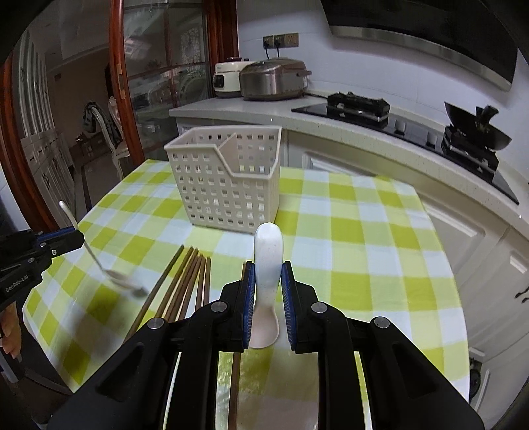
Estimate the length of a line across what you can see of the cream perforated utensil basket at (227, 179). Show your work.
Actual span ≈ 16.4 cm
Edges: (220, 229), (223, 125)
Span in the image = √((223 − 220)² + (229 − 125)²) = 104 px
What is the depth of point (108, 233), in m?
0.329
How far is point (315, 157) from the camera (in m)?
0.595
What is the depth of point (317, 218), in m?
0.344
